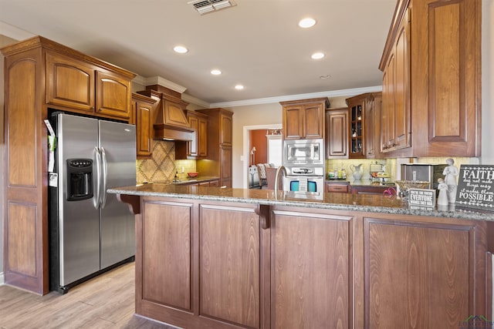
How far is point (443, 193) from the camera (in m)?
1.38
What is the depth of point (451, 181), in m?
1.40
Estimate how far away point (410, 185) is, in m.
1.49
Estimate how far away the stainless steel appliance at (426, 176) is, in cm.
171.5
